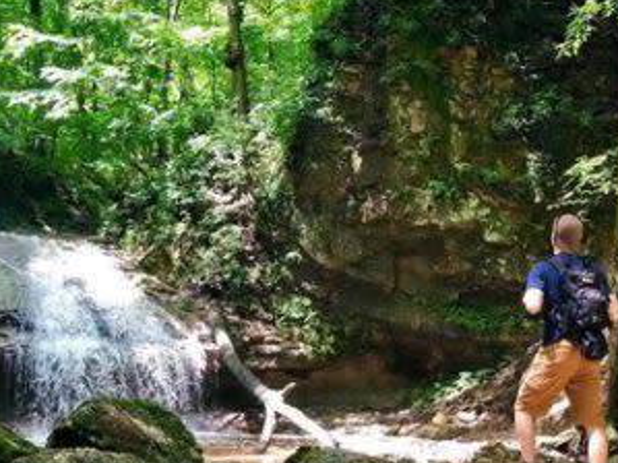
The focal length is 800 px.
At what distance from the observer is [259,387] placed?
1312 centimetres

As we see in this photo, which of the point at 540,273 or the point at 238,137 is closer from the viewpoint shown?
the point at 540,273

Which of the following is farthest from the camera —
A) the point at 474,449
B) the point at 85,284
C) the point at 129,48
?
the point at 129,48

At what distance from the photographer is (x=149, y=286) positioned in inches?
661

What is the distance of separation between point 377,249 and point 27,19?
48.7ft

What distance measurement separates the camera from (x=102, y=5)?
1998 centimetres

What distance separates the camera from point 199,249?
1708cm

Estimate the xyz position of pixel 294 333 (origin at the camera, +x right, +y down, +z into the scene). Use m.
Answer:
(-0.28, 1.97, 15.48)

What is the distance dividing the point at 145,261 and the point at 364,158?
606 centimetres

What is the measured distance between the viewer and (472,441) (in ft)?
35.1

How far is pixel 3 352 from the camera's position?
13.6 m

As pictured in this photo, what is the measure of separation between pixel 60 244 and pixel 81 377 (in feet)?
18.5

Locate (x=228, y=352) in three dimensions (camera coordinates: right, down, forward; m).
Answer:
(-1.47, 2.20, 14.60)

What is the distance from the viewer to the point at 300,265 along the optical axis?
52.4ft

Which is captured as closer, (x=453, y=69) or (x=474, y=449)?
(x=474, y=449)

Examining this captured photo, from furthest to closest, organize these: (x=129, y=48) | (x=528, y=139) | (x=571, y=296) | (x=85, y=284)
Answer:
(x=129, y=48) → (x=85, y=284) → (x=528, y=139) → (x=571, y=296)

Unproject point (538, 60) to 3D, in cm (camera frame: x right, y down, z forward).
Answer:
(402, -299, 1405)

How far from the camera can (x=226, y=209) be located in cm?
1717

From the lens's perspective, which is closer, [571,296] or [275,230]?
[571,296]

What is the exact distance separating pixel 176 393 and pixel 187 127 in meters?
6.54

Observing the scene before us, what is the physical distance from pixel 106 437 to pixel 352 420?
24.4ft

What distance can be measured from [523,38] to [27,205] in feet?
46.9

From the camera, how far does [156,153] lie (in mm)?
20974
